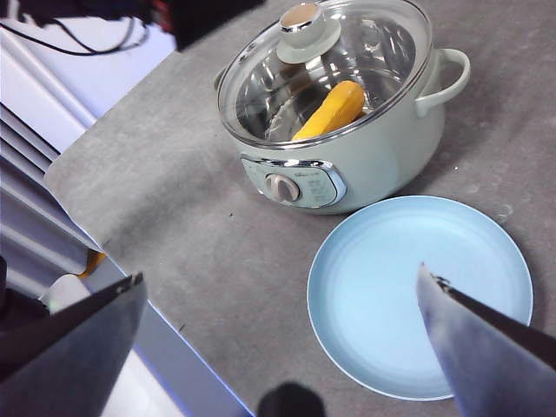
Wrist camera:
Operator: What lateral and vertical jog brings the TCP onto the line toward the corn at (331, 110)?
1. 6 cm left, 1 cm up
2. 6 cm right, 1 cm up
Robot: 2
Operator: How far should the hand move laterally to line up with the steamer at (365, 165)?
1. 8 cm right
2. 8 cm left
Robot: 1
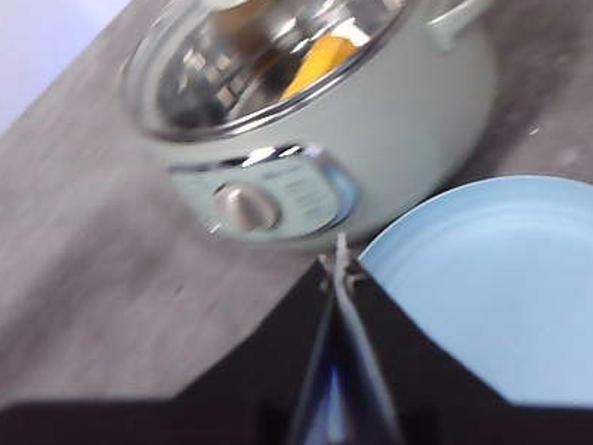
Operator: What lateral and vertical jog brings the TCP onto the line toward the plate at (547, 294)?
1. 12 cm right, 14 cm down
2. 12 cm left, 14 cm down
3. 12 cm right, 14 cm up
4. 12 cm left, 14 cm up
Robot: 1
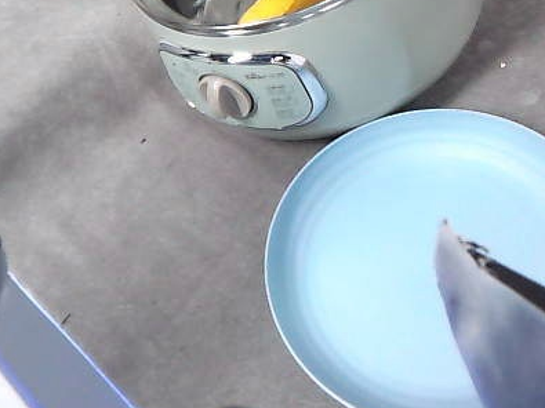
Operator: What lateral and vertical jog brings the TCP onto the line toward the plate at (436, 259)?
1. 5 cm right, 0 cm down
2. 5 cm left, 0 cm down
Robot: 1
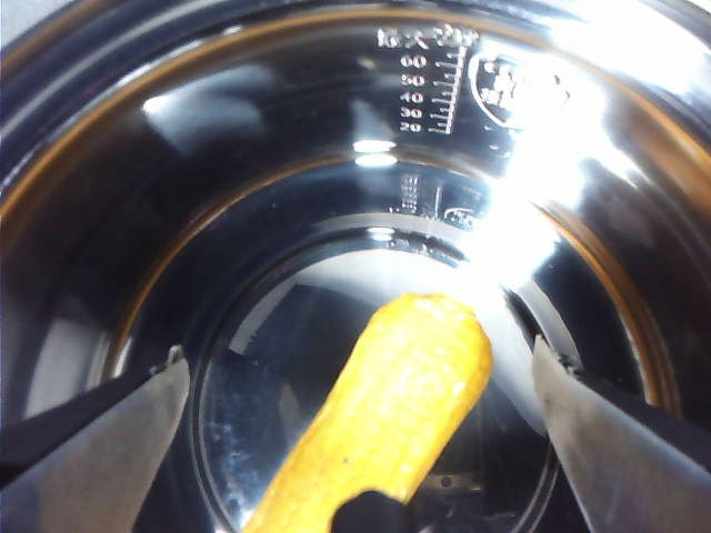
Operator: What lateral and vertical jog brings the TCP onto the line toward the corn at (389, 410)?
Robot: 1 cm right, 2 cm down
